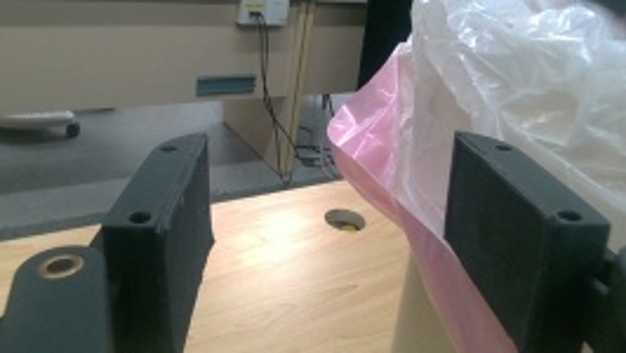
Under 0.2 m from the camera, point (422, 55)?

yep

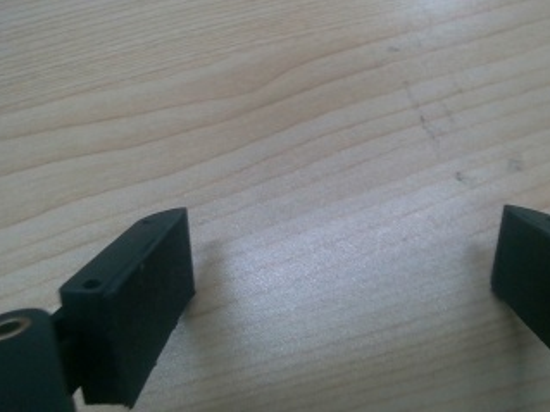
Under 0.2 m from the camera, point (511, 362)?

yep

